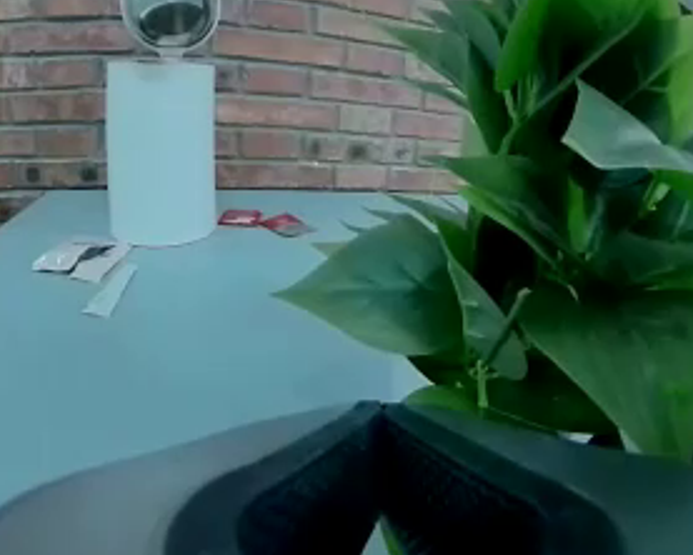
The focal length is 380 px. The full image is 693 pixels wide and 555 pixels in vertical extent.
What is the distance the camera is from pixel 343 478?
9.0cm

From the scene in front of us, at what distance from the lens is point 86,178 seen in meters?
0.58

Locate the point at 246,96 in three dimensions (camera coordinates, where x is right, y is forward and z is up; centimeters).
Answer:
(-17.7, 59.6, 31.0)

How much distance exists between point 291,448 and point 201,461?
2.0 centimetres

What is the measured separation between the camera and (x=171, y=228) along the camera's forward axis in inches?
16.86

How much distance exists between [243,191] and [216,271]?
303mm

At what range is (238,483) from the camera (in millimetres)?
69

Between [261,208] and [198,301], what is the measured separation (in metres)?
0.27

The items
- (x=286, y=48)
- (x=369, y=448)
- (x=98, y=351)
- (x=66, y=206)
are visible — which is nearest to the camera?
(x=369, y=448)

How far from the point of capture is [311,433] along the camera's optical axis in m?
0.09

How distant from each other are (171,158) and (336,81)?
369mm

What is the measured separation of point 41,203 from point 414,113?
0.69 metres

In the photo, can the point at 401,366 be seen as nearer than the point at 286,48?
Yes

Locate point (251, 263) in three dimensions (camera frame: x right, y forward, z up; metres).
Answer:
(-0.106, 0.417, 0.014)

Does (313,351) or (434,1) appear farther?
(434,1)

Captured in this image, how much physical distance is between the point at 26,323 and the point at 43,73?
18.99 inches

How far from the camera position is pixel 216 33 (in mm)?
533

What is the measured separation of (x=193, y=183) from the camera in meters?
0.43

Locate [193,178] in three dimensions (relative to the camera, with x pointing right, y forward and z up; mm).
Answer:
(-183, 424, 114)

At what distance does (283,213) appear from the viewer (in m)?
0.56

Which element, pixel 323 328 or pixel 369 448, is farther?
pixel 323 328

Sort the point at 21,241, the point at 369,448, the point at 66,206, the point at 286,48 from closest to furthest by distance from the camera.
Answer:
the point at 369,448 → the point at 21,241 → the point at 66,206 → the point at 286,48

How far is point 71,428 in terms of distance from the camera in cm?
20.0
